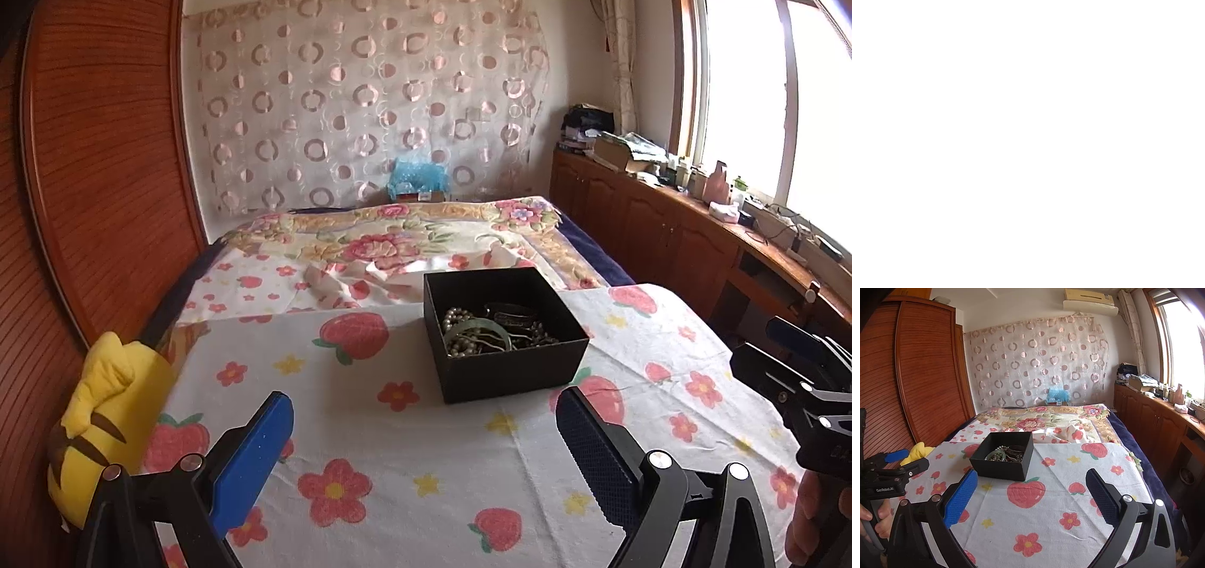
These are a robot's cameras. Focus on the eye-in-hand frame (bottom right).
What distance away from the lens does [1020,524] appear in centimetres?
18.6

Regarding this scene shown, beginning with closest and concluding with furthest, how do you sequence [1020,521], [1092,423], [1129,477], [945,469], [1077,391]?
[1020,521] < [1129,477] < [945,469] < [1092,423] < [1077,391]

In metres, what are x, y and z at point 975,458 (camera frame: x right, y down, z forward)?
(-0.134, 0.061, 0.296)

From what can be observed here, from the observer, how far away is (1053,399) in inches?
78.04

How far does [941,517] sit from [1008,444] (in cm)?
33.4

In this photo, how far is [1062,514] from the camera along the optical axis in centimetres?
19.6

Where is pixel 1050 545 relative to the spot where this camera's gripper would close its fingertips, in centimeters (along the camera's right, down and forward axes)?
(2.7, 13.4, 1.9)

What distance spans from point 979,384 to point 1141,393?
2.425 meters

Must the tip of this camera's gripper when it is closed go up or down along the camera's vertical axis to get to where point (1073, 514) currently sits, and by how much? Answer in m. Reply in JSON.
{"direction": "down", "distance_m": 0.104}

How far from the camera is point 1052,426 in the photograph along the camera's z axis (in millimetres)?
1084

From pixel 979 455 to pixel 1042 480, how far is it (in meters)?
0.165

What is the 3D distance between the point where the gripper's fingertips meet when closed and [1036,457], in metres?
0.217

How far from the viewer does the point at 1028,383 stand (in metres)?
1.984

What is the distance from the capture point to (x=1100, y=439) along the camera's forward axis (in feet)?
2.771

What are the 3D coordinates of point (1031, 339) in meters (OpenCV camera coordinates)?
(-0.005, -1.410, 1.631)

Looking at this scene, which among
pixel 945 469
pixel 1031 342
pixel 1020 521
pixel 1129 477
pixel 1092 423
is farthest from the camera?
pixel 1031 342

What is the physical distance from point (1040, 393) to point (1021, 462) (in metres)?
1.930

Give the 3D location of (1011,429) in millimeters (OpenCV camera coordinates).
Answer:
(-164, -34, 1076)

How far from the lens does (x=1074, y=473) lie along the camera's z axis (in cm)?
27.8

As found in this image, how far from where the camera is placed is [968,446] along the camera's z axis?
0.427m

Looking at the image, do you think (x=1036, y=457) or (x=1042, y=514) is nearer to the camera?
(x=1042, y=514)

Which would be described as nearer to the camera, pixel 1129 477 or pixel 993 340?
pixel 1129 477

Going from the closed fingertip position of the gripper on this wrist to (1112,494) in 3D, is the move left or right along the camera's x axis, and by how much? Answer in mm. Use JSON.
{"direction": "right", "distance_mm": 49}

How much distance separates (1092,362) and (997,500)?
209.0 cm

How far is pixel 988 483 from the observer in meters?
0.277

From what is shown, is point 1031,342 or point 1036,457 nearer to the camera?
point 1036,457

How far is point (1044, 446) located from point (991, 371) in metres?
2.010
